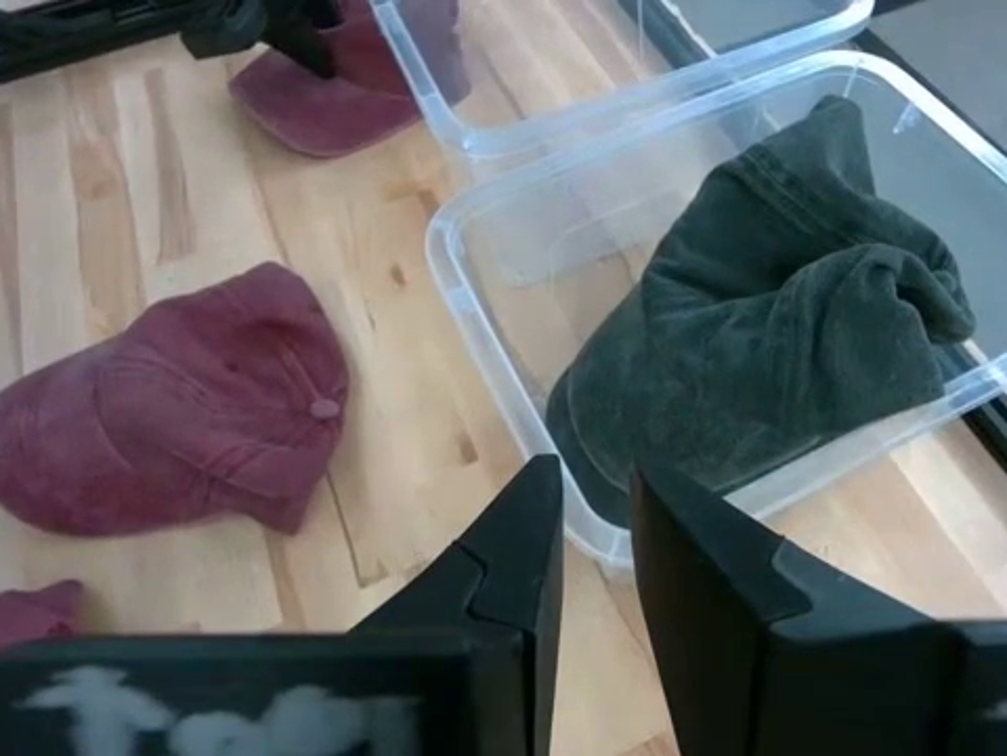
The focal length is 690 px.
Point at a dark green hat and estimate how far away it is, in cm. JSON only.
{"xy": [766, 360], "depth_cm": 26.5}
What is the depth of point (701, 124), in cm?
33.3
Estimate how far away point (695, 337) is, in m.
0.292
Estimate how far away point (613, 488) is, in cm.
36.3
